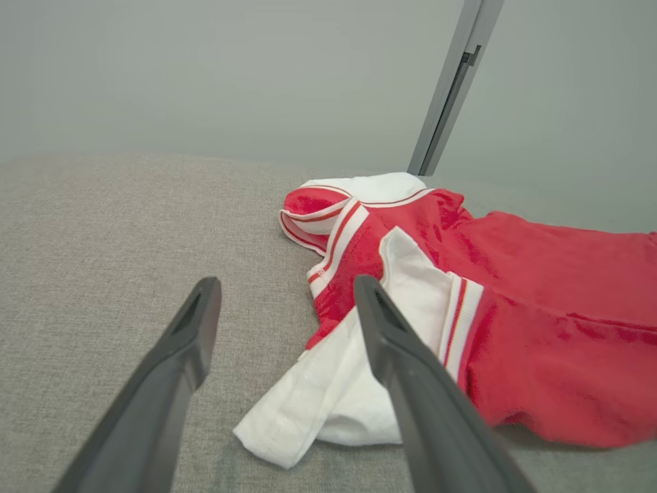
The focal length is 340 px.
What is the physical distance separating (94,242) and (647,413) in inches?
15.11

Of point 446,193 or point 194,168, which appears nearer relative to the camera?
point 446,193

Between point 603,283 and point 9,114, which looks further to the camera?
point 9,114

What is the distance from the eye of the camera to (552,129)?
0.761m

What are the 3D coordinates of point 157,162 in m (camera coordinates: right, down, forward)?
(-0.203, -0.100, 0.382)

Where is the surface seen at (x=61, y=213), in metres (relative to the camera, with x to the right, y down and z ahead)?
(-0.238, -0.030, 0.274)

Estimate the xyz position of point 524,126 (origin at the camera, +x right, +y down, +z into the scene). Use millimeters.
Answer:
(418, -257, 752)

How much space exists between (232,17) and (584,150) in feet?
2.617

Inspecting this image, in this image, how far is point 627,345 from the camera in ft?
0.780

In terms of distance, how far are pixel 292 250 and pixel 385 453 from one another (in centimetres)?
16.2

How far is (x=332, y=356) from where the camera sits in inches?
6.51

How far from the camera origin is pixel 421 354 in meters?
0.076

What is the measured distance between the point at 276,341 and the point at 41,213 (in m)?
0.251

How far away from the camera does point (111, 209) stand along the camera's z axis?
11.35 inches

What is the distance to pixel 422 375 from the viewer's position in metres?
0.071

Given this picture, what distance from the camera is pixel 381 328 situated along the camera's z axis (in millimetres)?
84

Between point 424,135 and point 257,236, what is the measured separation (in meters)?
0.577

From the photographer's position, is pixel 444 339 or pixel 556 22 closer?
pixel 444 339

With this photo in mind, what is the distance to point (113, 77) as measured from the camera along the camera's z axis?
1.985 feet

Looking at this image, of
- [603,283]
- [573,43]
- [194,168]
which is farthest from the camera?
[573,43]

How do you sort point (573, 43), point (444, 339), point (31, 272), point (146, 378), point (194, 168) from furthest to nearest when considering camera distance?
1. point (573, 43)
2. point (194, 168)
3. point (31, 272)
4. point (444, 339)
5. point (146, 378)

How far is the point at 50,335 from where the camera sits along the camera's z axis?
0.180m

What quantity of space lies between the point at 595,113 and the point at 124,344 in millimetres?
951
